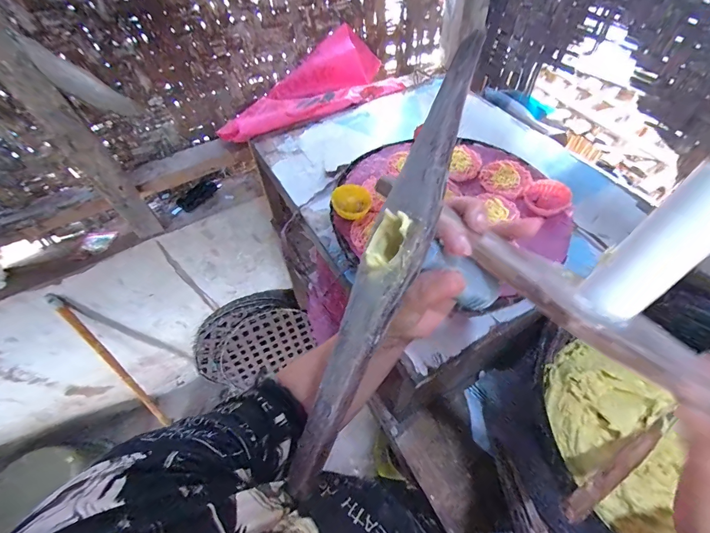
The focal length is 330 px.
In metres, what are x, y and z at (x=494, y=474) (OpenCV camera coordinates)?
(0.229, 0.340, 0.546)

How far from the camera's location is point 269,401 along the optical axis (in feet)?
1.029

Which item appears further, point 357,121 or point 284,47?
point 284,47

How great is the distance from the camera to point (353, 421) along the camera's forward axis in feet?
3.722

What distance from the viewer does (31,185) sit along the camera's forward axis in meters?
0.760

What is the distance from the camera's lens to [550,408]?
538 mm

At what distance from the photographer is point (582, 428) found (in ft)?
1.660

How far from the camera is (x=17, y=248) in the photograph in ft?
2.577

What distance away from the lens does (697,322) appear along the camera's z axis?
55.0cm

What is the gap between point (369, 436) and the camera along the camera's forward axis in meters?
1.127

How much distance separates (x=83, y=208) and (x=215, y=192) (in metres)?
0.303

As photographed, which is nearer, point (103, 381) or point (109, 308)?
point (109, 308)

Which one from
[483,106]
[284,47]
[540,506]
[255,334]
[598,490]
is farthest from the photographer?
[255,334]

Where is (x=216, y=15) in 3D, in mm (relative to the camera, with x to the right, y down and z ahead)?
(-302, -547, 728)

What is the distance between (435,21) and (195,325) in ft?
4.000

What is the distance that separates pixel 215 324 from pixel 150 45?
81.3cm

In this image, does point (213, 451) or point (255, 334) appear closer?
point (213, 451)

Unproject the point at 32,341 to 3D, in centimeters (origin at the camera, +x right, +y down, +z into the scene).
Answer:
(-83.4, 19.4, 86.2)

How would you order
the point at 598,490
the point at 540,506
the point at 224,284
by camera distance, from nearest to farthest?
the point at 598,490 < the point at 540,506 < the point at 224,284

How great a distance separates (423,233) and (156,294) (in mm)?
1025

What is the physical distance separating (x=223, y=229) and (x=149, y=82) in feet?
1.244

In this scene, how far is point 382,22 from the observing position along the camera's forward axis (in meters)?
0.899

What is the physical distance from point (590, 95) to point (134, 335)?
154.8cm
